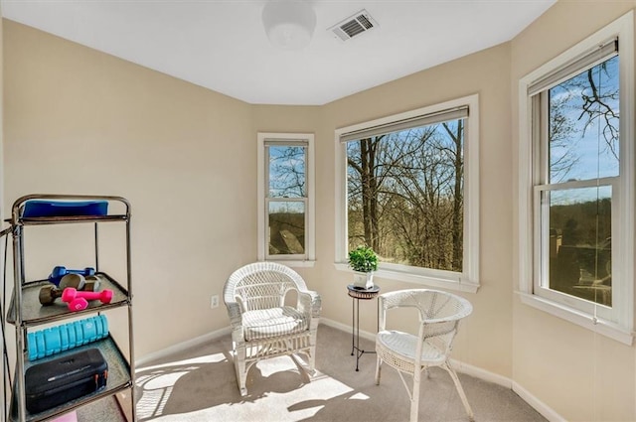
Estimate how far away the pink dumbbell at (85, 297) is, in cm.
120.3
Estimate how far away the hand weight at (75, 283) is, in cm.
132.3
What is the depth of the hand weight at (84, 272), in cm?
145.3
